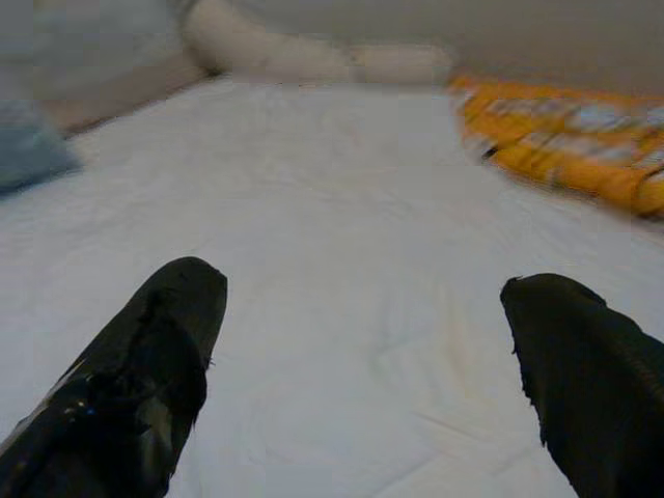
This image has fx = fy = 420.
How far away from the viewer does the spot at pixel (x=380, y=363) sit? Looks like 0.347 metres.
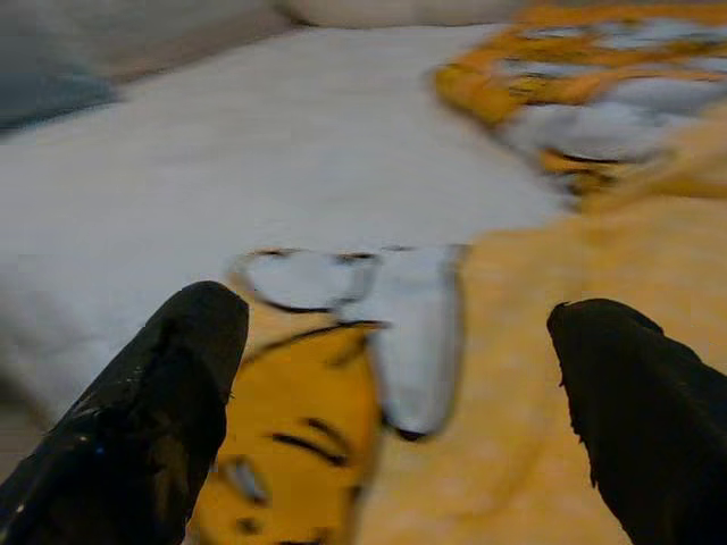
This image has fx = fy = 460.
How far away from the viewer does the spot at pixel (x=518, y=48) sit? Looks like 0.896 metres.
